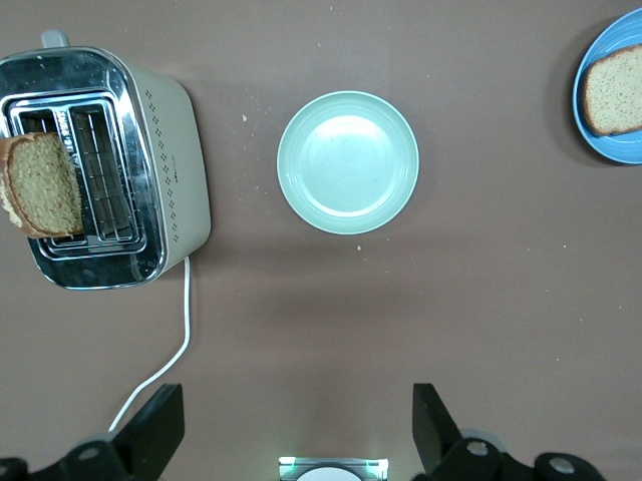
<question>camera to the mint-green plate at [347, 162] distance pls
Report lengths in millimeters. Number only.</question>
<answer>564</answer>
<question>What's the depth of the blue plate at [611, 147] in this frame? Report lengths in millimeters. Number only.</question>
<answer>538</answer>
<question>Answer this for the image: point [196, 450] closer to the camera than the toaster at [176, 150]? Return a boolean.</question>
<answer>false</answer>
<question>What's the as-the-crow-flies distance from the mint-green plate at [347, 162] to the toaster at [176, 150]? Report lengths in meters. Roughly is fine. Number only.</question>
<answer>0.23</answer>
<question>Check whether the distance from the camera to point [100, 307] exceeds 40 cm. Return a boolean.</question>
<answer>true</answer>
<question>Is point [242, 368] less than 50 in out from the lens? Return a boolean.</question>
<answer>true</answer>
